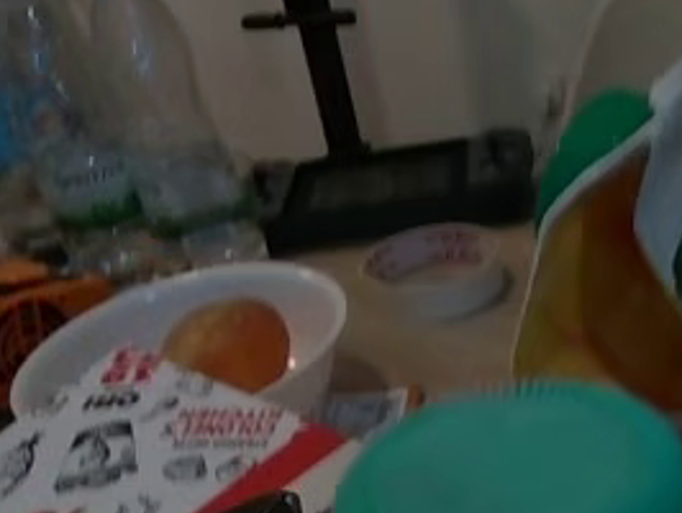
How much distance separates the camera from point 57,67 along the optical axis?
0.622 m

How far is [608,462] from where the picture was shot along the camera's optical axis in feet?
0.303

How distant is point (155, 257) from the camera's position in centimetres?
62.7

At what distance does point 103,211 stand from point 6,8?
0.404 feet

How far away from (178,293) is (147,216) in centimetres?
8.8

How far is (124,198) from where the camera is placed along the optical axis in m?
0.633

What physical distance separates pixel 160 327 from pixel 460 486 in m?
0.463

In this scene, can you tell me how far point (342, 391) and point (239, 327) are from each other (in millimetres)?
62

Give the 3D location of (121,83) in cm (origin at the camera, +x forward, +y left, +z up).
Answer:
(58.7, 11.4, 9.2)

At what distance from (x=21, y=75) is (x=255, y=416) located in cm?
36.6

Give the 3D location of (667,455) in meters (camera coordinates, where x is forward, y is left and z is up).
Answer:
(0.093, -0.030, -0.018)

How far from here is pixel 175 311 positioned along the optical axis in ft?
1.804

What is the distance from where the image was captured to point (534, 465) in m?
0.095

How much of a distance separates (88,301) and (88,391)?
219 mm

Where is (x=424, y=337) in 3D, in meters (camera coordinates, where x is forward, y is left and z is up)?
(0.563, -0.046, -0.044)

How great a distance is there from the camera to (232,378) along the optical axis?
19.40 inches

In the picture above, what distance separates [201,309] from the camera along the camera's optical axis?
52.6 cm

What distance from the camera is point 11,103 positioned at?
63.9cm
